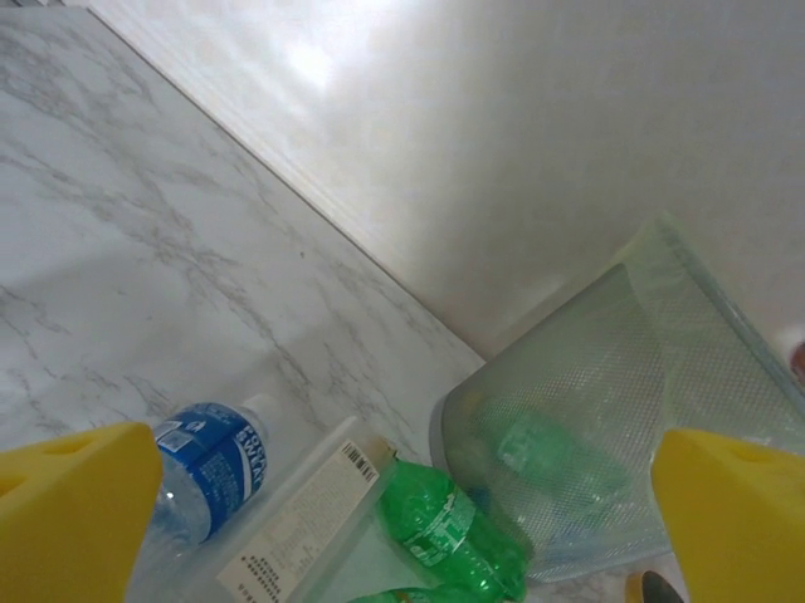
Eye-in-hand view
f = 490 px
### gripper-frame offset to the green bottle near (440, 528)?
Right by 2.5 centimetres / down by 24.4 centimetres / forward by 15.8 centimetres.

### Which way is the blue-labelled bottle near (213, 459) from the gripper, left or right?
Left.

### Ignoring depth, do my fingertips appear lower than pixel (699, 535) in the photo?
No.

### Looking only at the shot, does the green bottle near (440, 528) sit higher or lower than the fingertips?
Lower.

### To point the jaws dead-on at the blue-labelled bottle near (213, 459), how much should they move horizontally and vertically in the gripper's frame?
Left by 9.7 centimetres / down by 11.8 centimetres.

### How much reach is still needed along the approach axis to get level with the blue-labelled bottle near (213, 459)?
10.4 centimetres.

